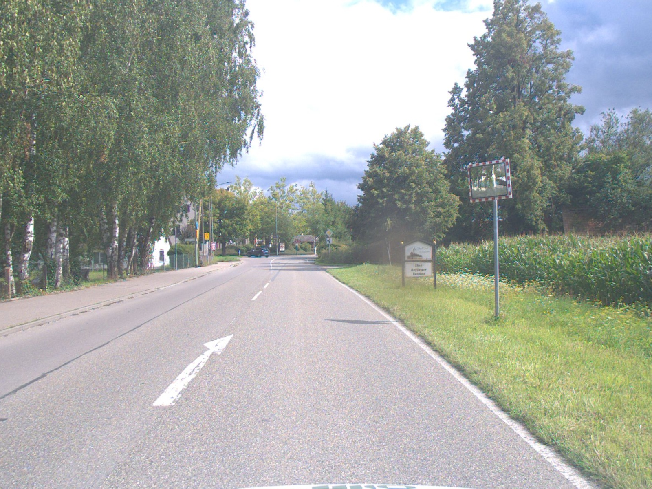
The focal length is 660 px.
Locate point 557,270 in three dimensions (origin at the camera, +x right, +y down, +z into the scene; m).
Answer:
(7.45, 0.81, 21.15)

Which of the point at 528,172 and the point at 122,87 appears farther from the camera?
the point at 528,172

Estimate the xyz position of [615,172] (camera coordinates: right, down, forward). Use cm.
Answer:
(2549, -604, 5772)

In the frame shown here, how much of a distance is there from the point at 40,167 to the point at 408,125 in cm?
3570

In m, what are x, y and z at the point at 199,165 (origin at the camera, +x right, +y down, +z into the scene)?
(-5.62, -3.33, 29.11)

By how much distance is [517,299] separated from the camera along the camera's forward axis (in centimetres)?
1823

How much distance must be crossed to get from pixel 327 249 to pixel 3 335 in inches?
2493

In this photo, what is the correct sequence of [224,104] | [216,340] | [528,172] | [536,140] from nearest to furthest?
[216,340]
[224,104]
[528,172]
[536,140]

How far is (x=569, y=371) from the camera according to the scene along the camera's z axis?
7549 millimetres

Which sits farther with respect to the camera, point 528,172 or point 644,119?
point 644,119

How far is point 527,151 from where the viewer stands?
52.5 meters

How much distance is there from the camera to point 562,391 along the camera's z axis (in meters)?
6.51

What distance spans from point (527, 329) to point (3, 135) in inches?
440

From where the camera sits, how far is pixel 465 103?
60.6 meters

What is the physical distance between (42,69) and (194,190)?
1811cm

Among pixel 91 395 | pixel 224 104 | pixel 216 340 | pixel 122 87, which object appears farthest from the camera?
pixel 224 104

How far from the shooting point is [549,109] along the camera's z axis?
62.8m

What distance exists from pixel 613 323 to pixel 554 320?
1558 mm

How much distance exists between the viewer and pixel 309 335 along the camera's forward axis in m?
10.9

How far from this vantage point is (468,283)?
2292 centimetres

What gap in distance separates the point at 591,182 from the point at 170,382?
56.7 m

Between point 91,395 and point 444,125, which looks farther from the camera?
point 444,125

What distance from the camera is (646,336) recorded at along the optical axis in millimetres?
10436
